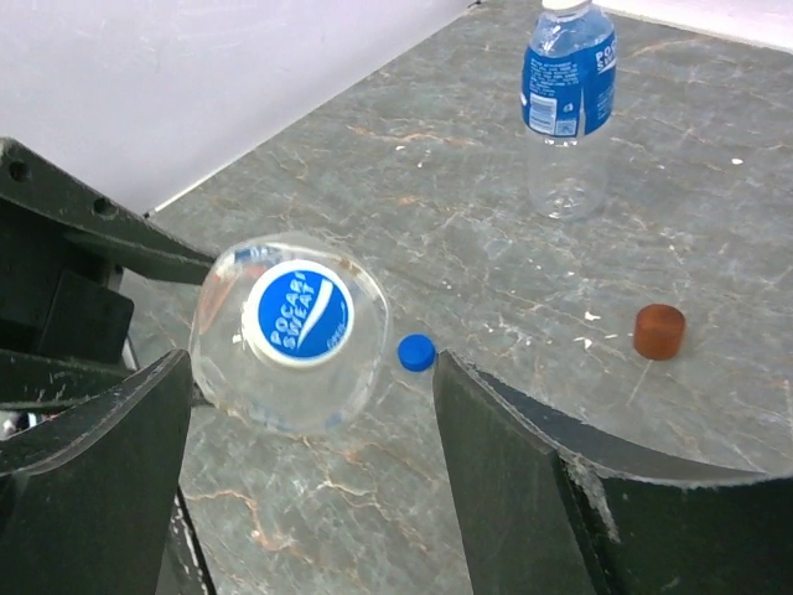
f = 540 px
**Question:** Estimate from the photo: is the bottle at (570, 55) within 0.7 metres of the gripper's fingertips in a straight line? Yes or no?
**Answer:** yes

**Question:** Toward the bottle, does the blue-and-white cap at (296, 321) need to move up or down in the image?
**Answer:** up

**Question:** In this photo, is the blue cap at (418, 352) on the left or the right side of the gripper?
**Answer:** right

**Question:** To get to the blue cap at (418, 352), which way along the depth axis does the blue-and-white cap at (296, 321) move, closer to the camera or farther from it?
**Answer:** farther

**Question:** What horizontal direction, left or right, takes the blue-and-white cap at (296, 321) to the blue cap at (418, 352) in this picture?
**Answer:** right

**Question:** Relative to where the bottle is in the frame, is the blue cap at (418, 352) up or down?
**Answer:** down

